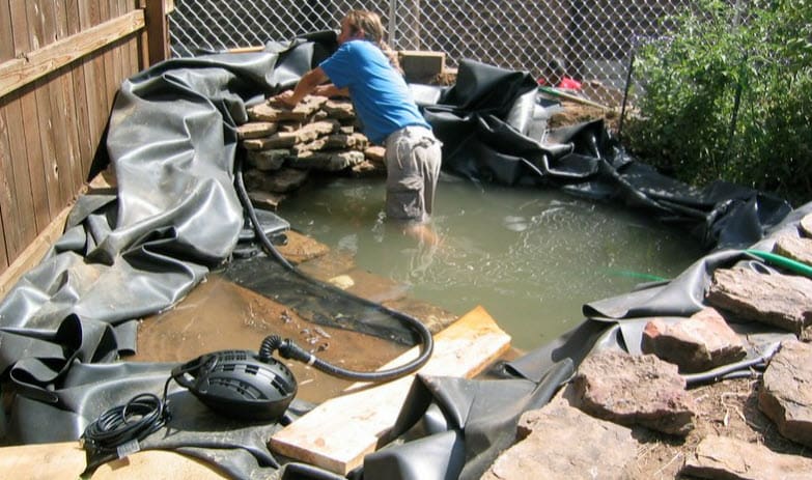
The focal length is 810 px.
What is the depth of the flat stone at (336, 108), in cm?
682.0
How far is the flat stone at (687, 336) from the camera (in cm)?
281.8
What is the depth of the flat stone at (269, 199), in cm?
615.6
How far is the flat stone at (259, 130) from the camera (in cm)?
619.1
